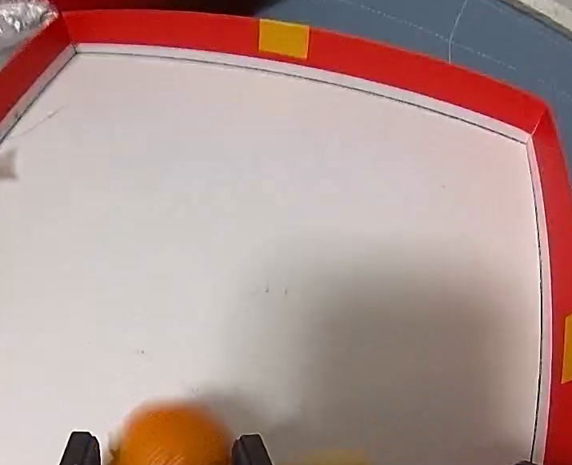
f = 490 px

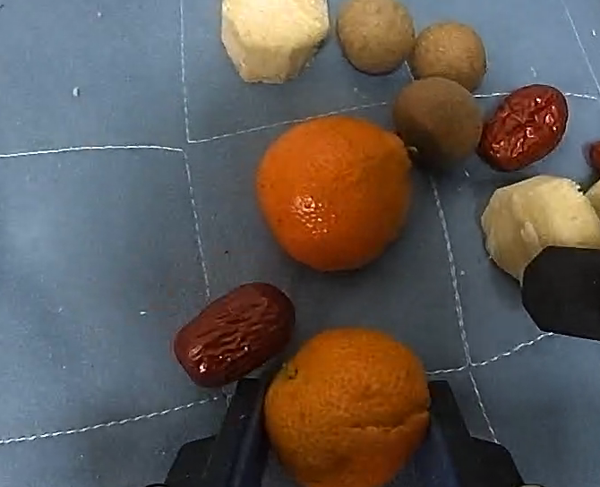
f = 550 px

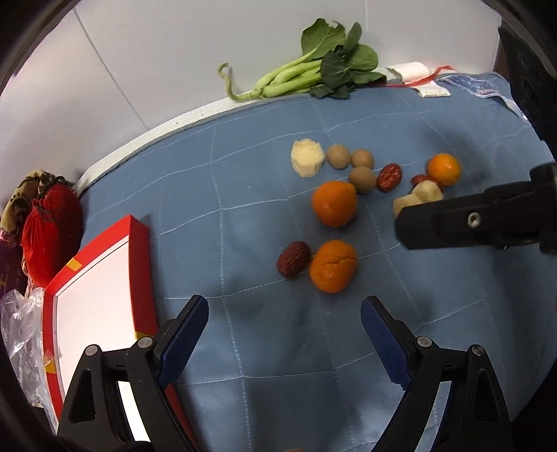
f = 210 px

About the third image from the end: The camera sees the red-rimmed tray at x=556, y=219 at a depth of 18.3cm.
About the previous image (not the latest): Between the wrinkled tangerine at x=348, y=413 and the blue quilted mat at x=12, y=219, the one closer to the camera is the wrinkled tangerine.
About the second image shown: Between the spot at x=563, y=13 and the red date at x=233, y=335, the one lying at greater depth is the spot at x=563, y=13.
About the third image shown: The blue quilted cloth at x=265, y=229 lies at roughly 16.6cm from the camera.
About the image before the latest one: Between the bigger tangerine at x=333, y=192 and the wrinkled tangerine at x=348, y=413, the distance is 4.4cm.
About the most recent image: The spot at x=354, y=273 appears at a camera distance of 14.2cm.
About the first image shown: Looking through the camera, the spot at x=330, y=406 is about 14.6cm away.
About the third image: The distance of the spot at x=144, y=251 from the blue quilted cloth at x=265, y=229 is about 11.3cm.
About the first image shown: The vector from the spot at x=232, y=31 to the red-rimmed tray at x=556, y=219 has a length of 16.9cm.
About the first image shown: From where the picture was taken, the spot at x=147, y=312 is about 15.8cm away.
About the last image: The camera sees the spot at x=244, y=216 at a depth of 17.3cm.
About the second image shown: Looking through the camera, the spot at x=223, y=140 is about 13.6cm away.
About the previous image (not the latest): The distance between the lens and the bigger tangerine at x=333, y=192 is 11.0cm.
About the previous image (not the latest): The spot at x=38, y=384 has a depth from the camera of 11.2cm.
